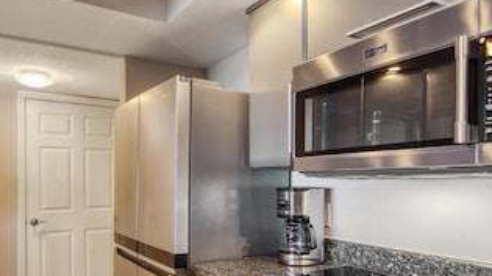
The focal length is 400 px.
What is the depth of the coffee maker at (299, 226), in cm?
186.1
